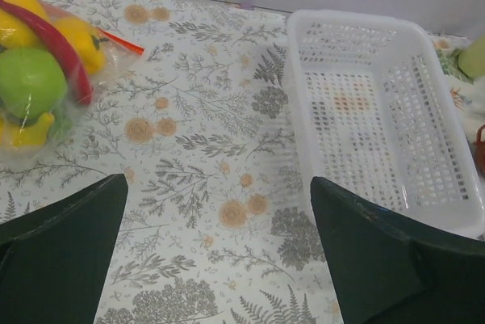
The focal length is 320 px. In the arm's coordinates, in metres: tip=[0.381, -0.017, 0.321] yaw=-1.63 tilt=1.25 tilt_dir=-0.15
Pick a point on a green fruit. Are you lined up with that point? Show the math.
Green fruit: pixel (27, 75)
Spot straight below the gripper: (159, 235)
Offset right in the picture ≈ -0.165 m
Offset up in the picture ≈ 0.155 m
Picture right, in the arm's axes = (cos(yaw), sin(yaw)) = (cos(-1.63), sin(-1.63)) = (-0.059, -0.998)
Picture up, in the arm's axes = (-sin(yaw), cos(yaw)) = (0.998, -0.059)
Move = offset right × picture right + offset up × picture up = -0.165 × (-0.059, -0.998) + 0.155 × (0.998, -0.059) = (0.164, 0.156) m
Goal = tip + move = (0.381, -0.017) + (0.164, 0.156) = (0.545, 0.139) m
Length of the move = √(0.164² + 0.156²) = 0.226 m
Lined up (within 0.02 m)? 0.226 ≥ 0.02, so no
